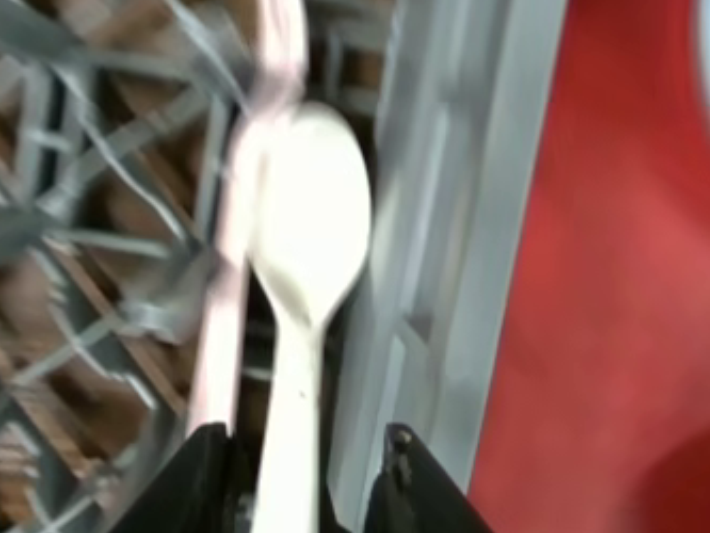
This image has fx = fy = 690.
Measured at the fingertips, my distance to the white spoon seen at column 312, row 237 is 0.09m.
